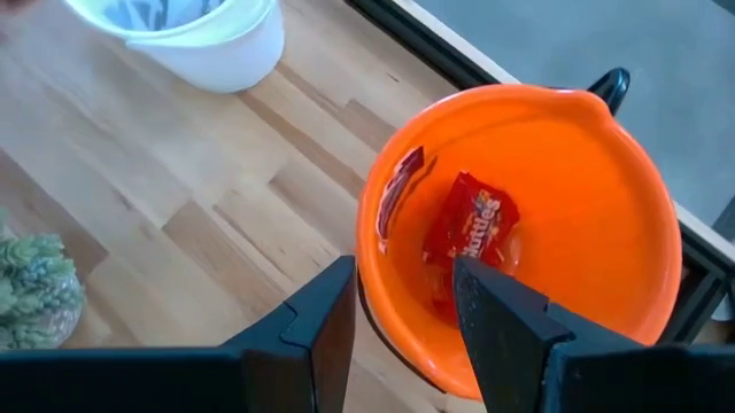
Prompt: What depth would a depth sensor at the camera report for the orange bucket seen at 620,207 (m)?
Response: 0.216 m

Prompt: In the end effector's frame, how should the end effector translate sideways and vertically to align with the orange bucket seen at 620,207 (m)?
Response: 0.133 m to the right, 0.021 m down

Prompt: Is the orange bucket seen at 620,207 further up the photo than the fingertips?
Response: yes

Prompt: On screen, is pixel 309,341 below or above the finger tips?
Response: below

